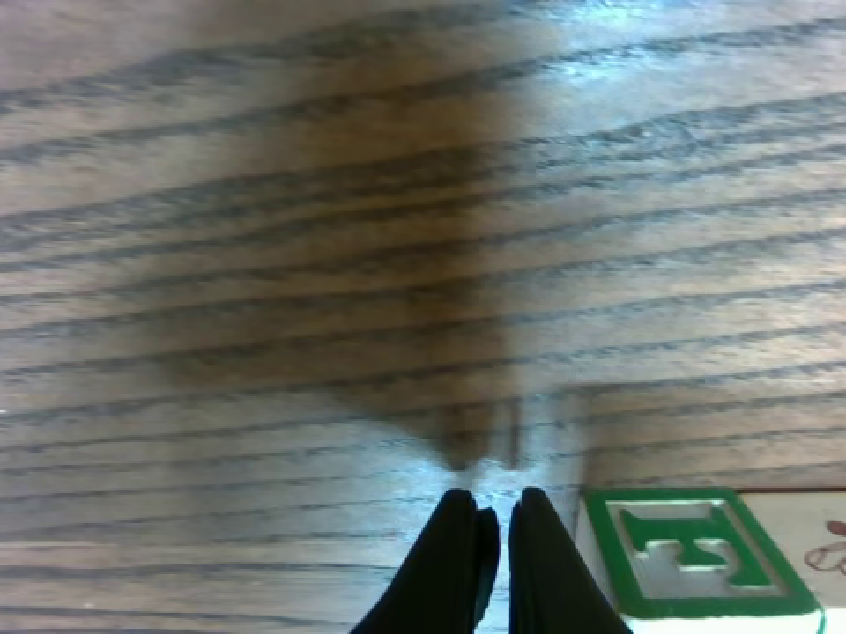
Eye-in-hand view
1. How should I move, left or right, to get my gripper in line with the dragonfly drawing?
Right.
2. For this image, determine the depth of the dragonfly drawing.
9.2 cm.
